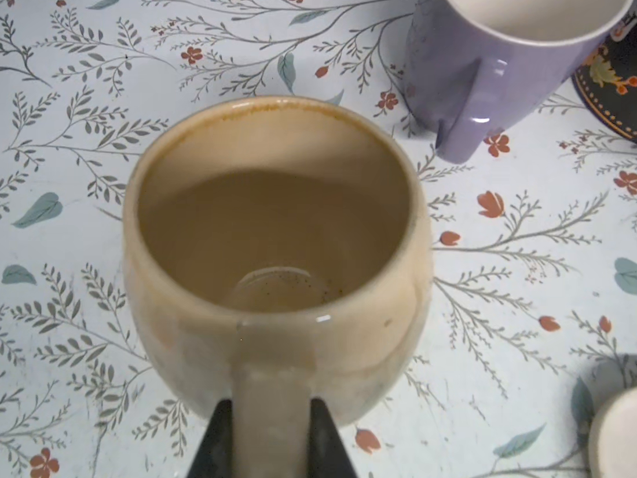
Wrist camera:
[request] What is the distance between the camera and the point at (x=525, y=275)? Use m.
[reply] 0.234 metres
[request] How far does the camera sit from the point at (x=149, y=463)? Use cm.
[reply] 19.7 centimetres
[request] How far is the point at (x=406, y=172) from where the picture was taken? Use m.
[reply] 0.114 metres
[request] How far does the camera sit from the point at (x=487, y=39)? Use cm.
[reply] 17.5 centimetres
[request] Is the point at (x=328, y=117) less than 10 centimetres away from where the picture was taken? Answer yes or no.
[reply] no
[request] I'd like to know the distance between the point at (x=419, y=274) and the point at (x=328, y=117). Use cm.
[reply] 5.8 centimetres
